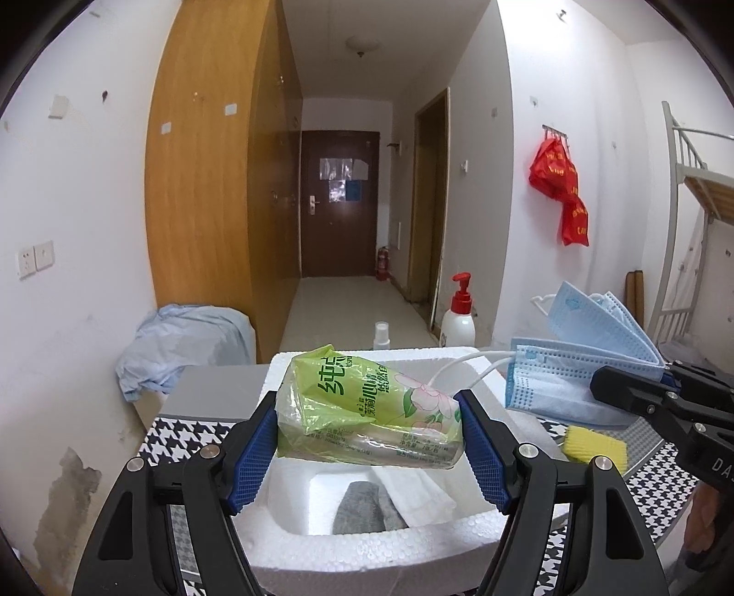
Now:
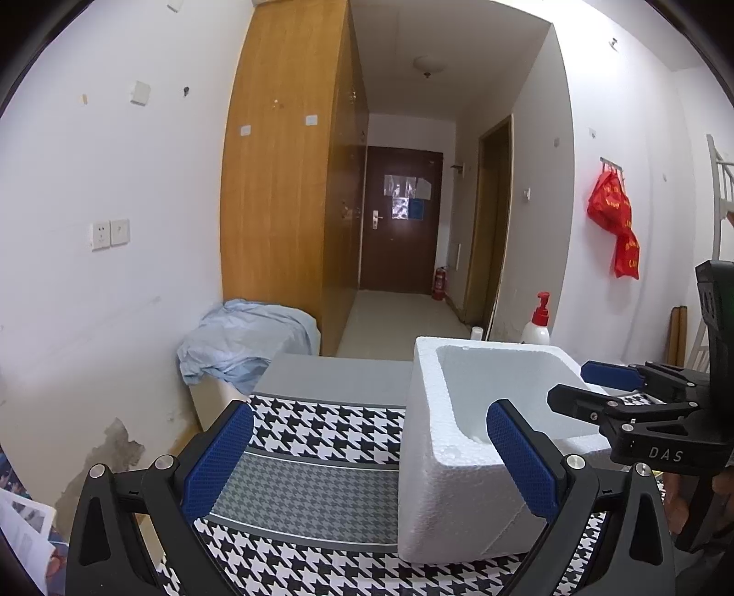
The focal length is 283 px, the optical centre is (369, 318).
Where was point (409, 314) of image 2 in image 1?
[353, 298]
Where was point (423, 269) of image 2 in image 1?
[365, 250]
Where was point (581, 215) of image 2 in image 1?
[523, 184]
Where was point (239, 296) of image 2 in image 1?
[172, 301]
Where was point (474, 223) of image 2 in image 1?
[412, 201]
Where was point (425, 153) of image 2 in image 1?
[361, 133]
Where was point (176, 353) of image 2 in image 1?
[115, 371]
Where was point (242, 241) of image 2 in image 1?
[169, 244]
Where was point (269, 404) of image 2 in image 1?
[173, 426]
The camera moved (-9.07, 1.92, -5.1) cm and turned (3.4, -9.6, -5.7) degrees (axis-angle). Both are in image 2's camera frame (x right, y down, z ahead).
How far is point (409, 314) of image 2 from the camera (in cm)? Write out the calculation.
Same point in image 1: (353, 298)
Lens distortion: small
Without the rotation = (353, 298) rotated by (-3.4, 9.6, 5.7) degrees = (402, 316)
Parallax in x = 402 − 409 = -7 px, too small to triangulate
Depth ≈ 311.2 cm
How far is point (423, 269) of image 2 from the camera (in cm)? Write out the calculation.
Same point in image 1: (365, 250)
Lens distortion: small
Without the rotation = (365, 250) rotated by (-3.4, 9.6, 5.7) degrees = (418, 269)
Parallax in x = 418 − 423 = -5 px, too small to triangulate
Depth ≈ 384.7 cm
